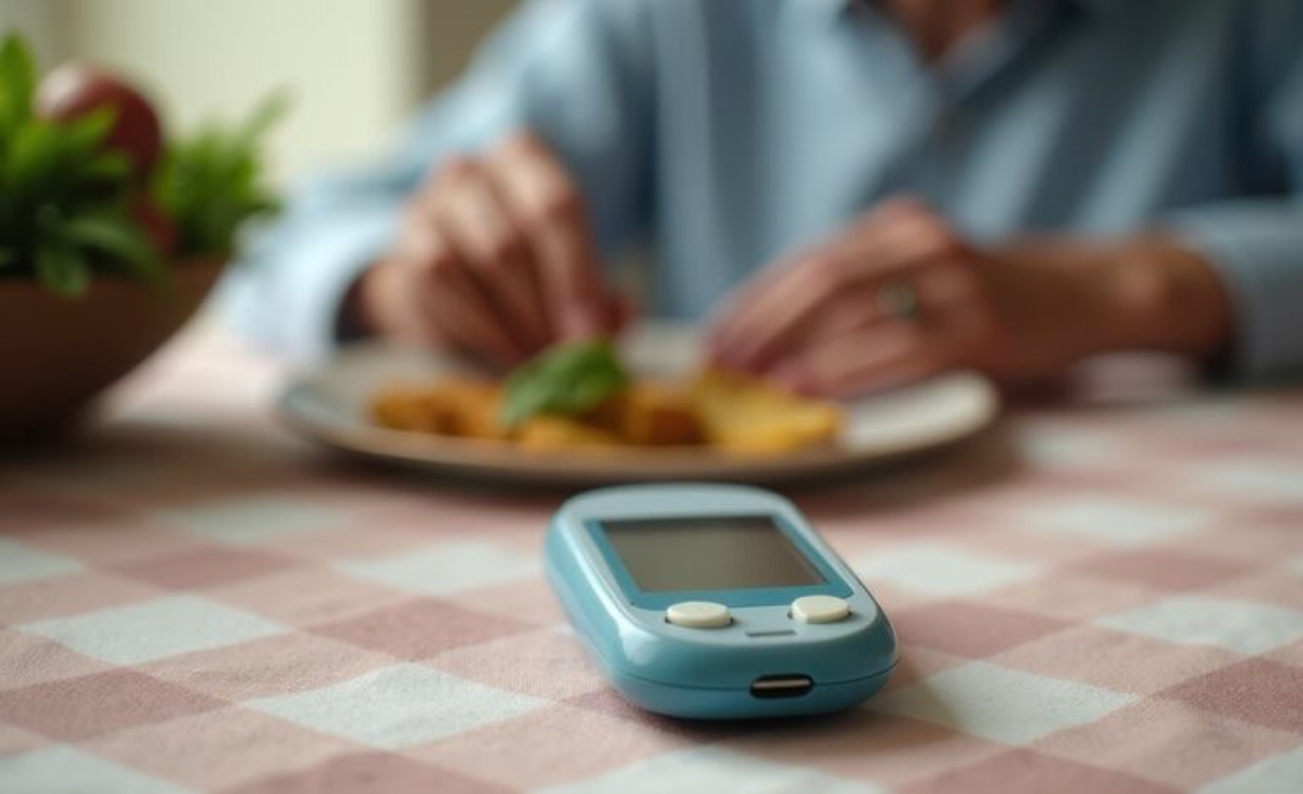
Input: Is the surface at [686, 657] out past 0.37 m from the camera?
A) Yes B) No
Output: A
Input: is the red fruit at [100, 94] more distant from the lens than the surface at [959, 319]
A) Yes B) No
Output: B
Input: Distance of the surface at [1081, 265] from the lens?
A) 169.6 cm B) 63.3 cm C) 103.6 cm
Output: C
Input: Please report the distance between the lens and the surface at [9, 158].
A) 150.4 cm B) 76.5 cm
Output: B
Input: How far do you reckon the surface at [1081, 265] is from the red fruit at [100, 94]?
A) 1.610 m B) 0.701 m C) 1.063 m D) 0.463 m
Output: D
